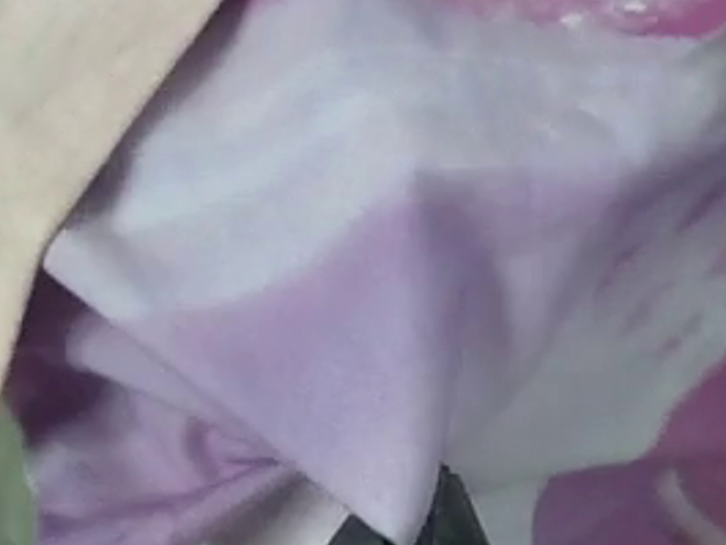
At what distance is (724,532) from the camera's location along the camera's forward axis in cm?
25.9

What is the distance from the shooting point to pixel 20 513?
42.2cm

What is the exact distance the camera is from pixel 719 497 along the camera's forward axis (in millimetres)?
259

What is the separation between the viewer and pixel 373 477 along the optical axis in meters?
0.130

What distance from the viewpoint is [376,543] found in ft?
0.372

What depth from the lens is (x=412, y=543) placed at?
0.373 feet
